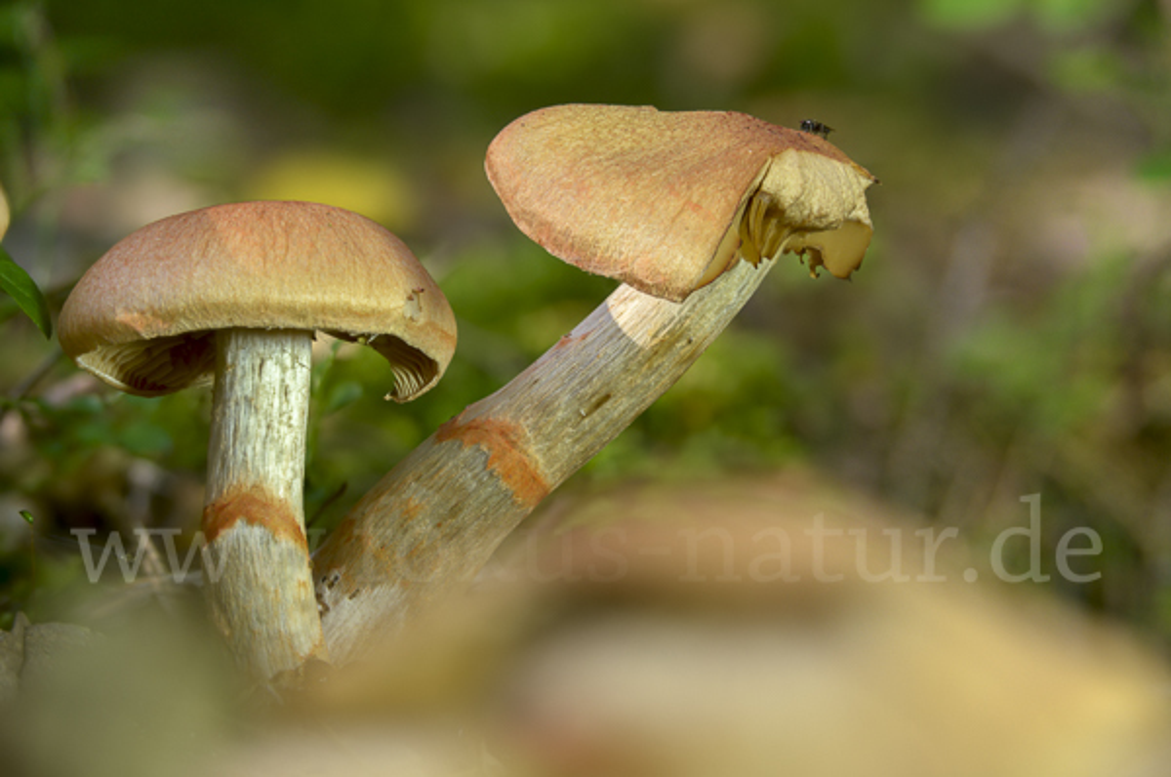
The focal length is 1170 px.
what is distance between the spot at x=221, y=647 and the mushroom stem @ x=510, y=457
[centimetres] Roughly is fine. ~6 cm
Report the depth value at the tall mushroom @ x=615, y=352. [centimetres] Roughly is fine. It's about 20 cm away.
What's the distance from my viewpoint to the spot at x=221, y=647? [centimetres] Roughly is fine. 18 cm.
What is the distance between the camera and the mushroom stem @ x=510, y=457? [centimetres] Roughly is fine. Around 20 cm.
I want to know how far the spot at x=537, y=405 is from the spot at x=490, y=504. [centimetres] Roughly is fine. Around 2 cm.
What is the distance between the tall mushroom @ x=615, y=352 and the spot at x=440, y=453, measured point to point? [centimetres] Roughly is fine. Approximately 4 cm.
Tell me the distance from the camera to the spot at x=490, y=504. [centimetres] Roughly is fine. 20 cm, roughly.
